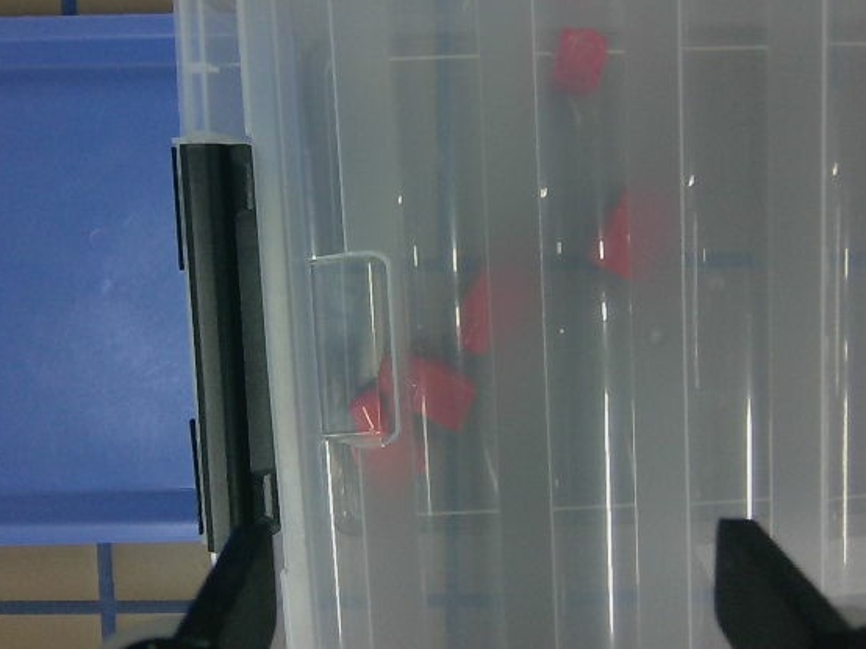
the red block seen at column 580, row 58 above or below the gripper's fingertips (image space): Above.
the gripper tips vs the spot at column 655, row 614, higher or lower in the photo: Higher.
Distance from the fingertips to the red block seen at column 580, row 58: 8.6in.
